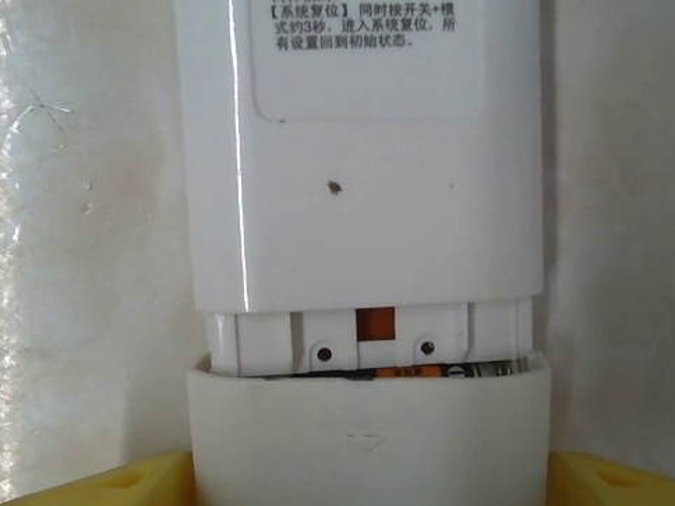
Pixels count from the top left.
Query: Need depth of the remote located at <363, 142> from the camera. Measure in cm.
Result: 7.8
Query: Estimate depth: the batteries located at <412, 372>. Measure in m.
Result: 0.083
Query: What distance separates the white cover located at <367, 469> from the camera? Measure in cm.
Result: 8.1
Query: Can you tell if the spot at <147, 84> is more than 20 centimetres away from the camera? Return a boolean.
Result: False
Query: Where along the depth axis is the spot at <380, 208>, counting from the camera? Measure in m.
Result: 0.078
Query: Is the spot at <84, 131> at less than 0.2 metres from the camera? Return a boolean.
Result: True
